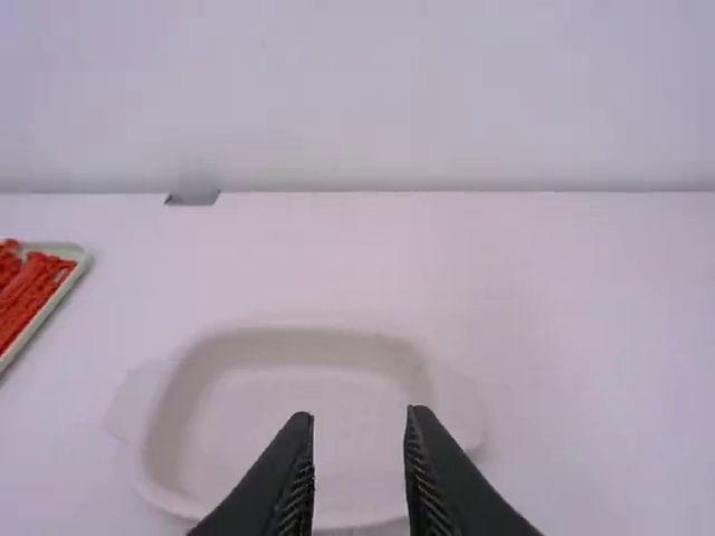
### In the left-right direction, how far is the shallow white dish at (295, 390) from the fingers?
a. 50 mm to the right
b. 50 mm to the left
b.

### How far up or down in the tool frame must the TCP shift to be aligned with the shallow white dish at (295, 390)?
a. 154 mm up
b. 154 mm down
b.

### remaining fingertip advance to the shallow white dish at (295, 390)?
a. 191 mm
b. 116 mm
a.

